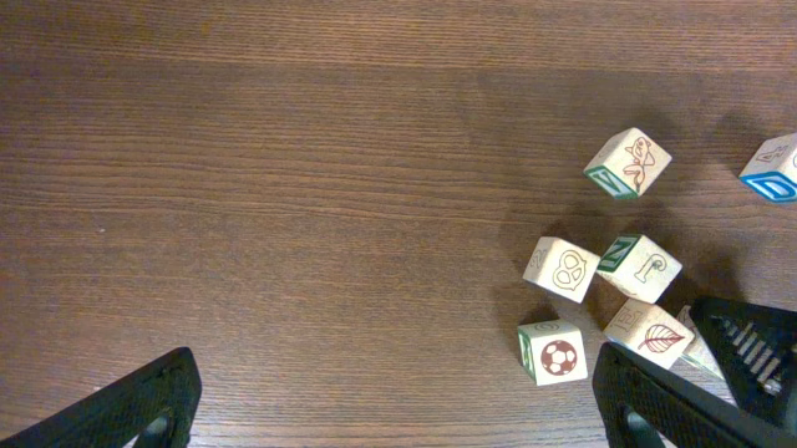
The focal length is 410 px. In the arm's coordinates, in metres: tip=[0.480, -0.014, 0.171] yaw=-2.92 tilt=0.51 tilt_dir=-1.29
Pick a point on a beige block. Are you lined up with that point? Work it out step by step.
Beige block: at (561, 269)
Spot straight below the gripper: (405, 289)
Gap right in the image: about 0.093 m
Gap up in the image: about 0.016 m
Image right, in the arm's axes = (cos(yaw), sin(yaw)) = (cos(-2.92), sin(-2.92)) = (-0.976, -0.220)
Image up, in the arm's axes = (-sin(yaw), cos(yaw)) = (0.220, -0.976)
Move = gap right * image right + gap up * image up = 0.093 * (-0.976, -0.220) + 0.016 * (0.220, -0.976) = (-0.087, -0.036) m
Target = tip + move = (0.480, -0.014) + (-0.087, -0.036) = (0.393, -0.050) m
Length of the move = sqrt((-0.087)^2 + (-0.036)^2) = 0.094 m
Lined up (within 0.02 m)? 0.094 >= 0.02, so no
